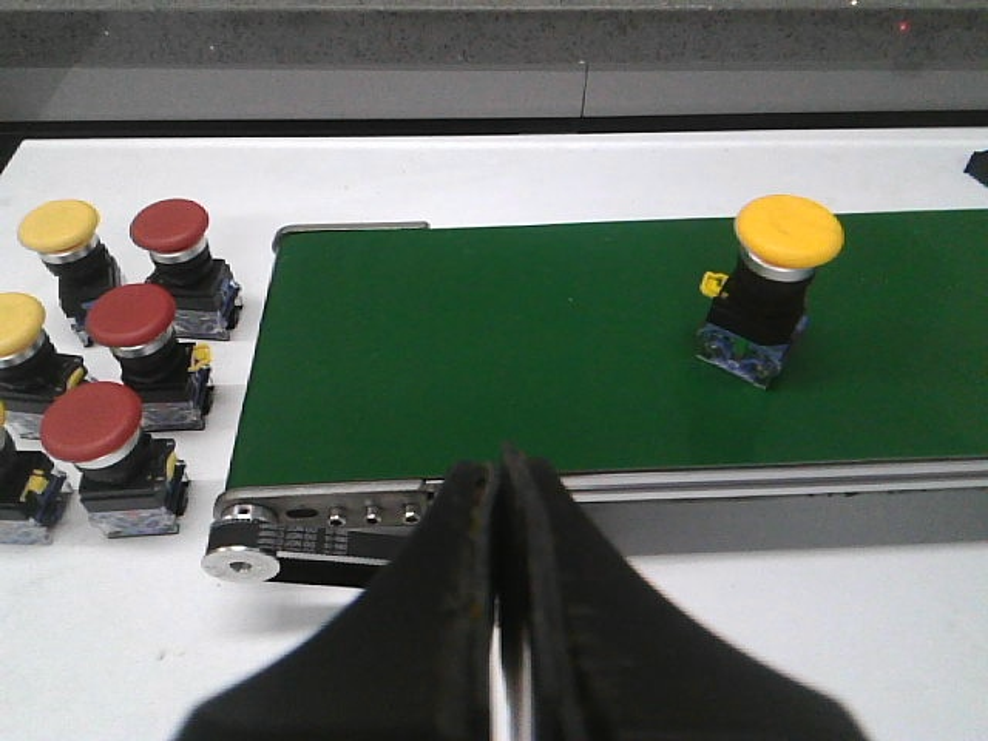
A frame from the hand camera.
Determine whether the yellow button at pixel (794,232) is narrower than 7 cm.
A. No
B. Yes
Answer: B
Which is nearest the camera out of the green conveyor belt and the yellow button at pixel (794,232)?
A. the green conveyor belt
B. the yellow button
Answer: B
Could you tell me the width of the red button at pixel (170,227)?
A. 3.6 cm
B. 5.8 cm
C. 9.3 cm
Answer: A
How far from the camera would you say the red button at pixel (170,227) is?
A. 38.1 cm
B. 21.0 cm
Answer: A
